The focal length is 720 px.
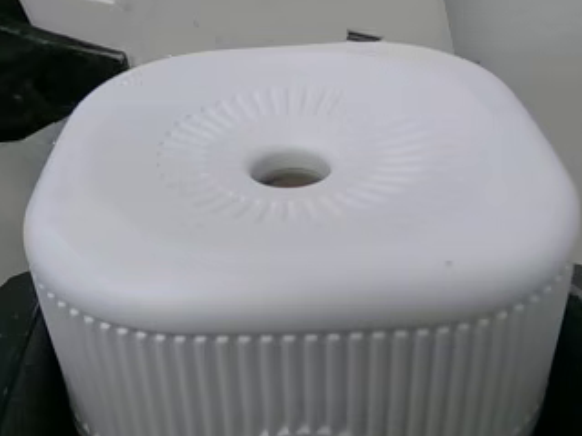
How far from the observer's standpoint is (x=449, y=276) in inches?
2.44

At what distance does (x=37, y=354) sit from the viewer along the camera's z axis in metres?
0.071

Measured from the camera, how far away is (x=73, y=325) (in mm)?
65

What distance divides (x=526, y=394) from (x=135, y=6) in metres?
0.113

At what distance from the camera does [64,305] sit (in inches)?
2.55

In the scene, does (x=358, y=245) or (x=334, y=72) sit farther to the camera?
(x=334, y=72)

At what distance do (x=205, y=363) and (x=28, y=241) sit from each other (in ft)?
0.073

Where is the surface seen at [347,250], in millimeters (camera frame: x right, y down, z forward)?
(5, 3, 64)

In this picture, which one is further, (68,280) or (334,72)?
(334,72)

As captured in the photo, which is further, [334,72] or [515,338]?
[334,72]

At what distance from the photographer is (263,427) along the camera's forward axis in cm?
6.6

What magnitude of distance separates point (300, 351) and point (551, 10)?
0.508 ft

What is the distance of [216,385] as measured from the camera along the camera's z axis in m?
0.063

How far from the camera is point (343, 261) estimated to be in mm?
62

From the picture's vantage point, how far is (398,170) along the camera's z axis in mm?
75

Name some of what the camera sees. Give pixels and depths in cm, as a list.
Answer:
- white mosquito repellent heater [292,296]: 6.1 cm

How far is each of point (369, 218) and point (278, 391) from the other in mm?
18

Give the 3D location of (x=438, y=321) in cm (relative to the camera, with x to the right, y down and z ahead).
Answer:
(1.2, 0.9, 6.2)
